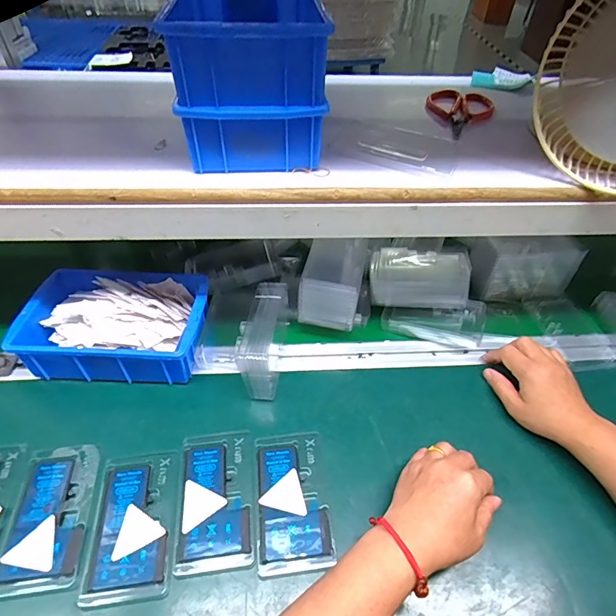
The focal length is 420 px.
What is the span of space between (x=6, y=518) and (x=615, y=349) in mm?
720

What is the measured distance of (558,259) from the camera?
1.881 feet

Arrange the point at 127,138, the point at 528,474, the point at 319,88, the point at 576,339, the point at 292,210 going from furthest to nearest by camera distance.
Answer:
the point at 576,339 > the point at 127,138 > the point at 528,474 > the point at 292,210 > the point at 319,88

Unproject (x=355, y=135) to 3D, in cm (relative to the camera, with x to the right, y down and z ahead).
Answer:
(5.2, -18.7, 45.1)

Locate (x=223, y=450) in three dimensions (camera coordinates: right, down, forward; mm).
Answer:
(-89, 150, 445)

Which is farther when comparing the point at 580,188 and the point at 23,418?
the point at 23,418

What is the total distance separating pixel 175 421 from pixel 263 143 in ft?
1.014

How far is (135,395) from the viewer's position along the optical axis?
492 millimetres

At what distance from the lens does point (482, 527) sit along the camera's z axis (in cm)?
36.0

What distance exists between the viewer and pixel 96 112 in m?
0.573

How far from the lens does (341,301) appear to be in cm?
51.4

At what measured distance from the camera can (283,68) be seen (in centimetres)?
33.2

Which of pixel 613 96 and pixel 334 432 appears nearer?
pixel 613 96

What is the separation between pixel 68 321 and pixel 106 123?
0.881 ft

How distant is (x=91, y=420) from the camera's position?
18.52 inches

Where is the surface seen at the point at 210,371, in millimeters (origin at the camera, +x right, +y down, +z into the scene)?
(-119, 78, 518)

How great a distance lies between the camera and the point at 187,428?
0.462 m

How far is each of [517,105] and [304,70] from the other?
385 millimetres

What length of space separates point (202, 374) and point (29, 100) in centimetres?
44.6

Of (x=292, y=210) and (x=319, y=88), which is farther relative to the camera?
(x=292, y=210)

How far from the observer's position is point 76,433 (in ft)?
1.504

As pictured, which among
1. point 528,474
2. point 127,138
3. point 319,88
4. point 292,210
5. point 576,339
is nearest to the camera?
point 319,88

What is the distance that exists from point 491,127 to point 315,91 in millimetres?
267
